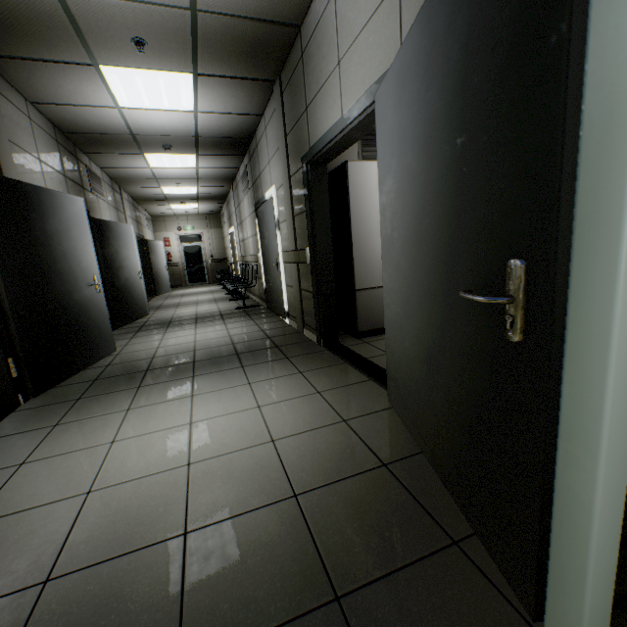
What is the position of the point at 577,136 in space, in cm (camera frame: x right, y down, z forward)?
(56, -38, 67)

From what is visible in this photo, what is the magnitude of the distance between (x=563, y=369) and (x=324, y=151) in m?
2.96

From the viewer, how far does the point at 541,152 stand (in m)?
0.73

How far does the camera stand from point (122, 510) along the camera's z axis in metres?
1.52

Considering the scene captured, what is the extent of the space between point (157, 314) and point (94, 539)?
6.64m

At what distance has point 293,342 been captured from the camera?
13.5ft

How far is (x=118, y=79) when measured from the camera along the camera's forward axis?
3.64 m

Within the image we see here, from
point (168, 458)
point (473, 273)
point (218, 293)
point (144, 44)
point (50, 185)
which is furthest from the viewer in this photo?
point (218, 293)

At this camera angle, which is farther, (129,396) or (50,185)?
(50,185)

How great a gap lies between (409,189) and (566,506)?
136 centimetres

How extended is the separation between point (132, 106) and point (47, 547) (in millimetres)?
4994

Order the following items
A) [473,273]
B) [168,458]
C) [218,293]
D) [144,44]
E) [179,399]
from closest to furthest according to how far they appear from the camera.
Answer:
[473,273] → [168,458] → [179,399] → [144,44] → [218,293]

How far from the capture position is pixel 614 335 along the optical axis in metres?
0.45

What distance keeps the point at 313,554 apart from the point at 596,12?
160 centimetres

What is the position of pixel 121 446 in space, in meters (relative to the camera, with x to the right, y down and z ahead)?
(-1.27, 0.88, 2.07)

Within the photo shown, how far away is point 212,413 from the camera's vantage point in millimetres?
2402

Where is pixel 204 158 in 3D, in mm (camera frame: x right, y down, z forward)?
(-2336, -3320, 6703)

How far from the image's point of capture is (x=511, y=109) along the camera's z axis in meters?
0.81

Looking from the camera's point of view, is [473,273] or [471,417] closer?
[473,273]

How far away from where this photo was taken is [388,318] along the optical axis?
6.89ft

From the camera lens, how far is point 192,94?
411 centimetres

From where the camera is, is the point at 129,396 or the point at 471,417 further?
the point at 129,396

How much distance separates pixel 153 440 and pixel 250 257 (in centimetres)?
630
